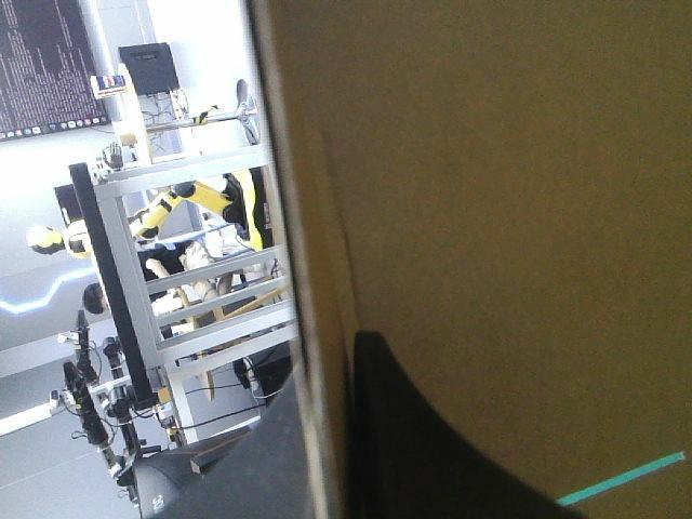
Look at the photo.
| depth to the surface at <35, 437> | 311.7 cm |
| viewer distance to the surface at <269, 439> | 7.7 cm |
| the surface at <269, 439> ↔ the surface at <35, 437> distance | 369.6 cm |
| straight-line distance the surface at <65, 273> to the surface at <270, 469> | 440.4 cm |
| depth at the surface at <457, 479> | 6.5 cm |
